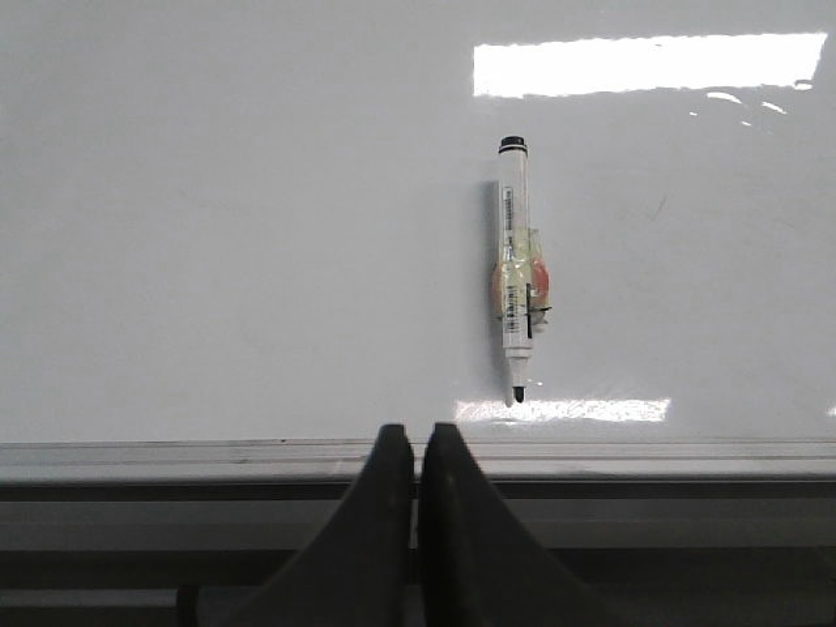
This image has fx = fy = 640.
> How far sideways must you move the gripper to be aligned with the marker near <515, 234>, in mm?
52 mm right
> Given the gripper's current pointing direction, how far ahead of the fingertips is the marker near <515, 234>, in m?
approximately 0.217 m
